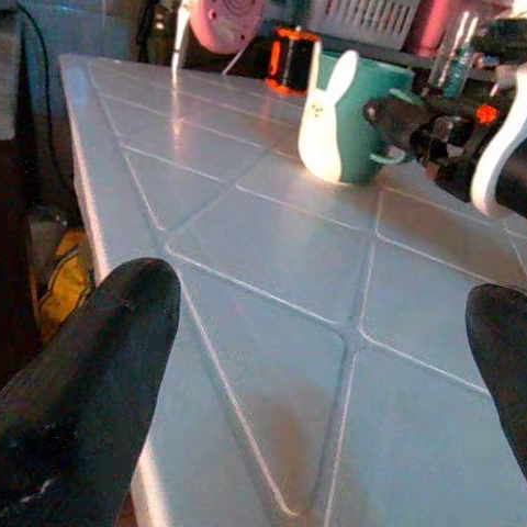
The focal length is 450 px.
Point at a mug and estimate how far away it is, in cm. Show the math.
Position in the image: (349, 114)
Opposite edges: (331, 182), (364, 58)
Size in the image = √((364 − 331)² + (182 − 58)²) = 128 px
True size ≈ 9.6 cm
Depth = focal length × true size ÷ size in the image = 450 × 9.6 ÷ 128 = 33.8 cm
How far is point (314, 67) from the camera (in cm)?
34.9
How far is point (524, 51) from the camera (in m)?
0.21
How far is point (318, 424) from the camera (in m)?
0.15
